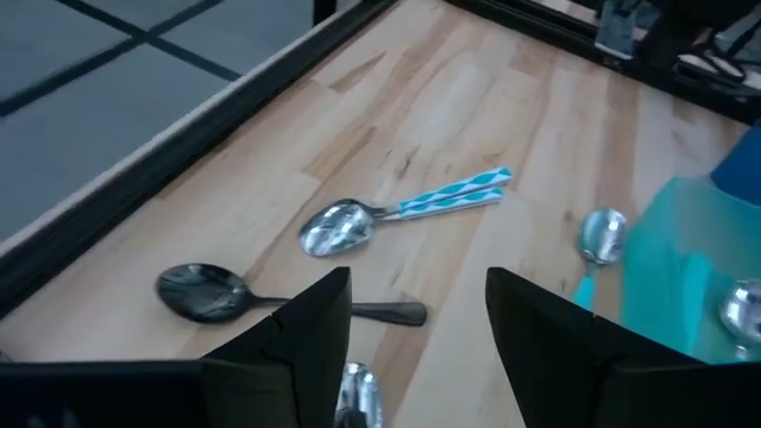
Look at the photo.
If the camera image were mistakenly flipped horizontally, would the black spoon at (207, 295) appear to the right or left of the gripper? Right.
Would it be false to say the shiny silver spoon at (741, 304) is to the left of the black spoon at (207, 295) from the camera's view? Yes.
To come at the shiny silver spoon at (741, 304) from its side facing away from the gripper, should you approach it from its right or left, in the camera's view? Right.
